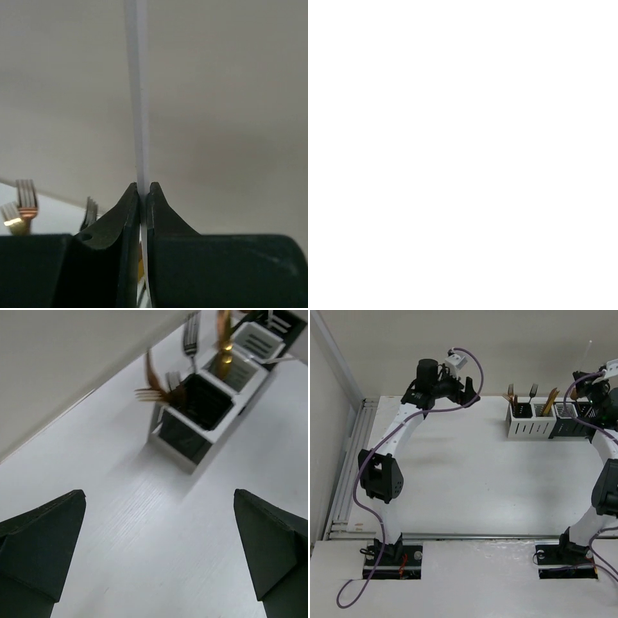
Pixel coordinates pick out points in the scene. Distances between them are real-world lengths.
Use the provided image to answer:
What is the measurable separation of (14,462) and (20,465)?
1.2 cm

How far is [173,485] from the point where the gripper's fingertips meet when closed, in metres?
0.308

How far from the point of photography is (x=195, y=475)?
467mm

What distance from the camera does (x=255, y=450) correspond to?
1.658 feet

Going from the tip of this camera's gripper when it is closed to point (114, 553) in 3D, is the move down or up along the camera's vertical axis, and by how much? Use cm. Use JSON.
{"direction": "down", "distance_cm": 12.2}

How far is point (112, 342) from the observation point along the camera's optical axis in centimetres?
48.6

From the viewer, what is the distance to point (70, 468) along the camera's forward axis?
0.446 meters

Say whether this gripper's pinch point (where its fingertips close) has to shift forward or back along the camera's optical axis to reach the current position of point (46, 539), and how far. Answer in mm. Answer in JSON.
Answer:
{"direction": "back", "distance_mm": 45}

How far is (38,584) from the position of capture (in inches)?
3.84

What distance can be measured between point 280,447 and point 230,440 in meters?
0.113

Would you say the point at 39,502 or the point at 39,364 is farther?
the point at 39,502

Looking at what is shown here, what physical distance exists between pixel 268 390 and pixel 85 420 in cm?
42.1

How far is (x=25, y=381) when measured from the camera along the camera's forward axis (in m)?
0.374

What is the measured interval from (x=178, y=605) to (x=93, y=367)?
0.442m

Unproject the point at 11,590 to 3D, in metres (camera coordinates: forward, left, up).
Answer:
(0.081, 0.046, -0.041)

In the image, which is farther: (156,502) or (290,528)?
(156,502)

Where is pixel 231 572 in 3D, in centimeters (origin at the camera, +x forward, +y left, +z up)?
(40.3, -12.7, -17.9)

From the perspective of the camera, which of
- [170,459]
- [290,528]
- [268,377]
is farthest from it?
[268,377]

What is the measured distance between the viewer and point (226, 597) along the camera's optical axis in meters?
0.387

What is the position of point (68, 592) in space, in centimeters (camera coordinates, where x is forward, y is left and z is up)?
(36.9, 12.4, -18.7)

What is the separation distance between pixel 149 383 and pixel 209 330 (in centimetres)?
41.8

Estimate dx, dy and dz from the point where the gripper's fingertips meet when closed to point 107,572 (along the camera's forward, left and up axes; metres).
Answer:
(0.235, 0.073, -0.148)

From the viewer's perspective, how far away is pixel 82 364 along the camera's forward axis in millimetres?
454

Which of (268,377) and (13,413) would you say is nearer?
(13,413)

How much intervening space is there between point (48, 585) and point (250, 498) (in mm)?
97

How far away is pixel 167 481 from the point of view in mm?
457

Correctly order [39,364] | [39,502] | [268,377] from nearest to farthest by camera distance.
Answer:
1. [39,364]
2. [39,502]
3. [268,377]
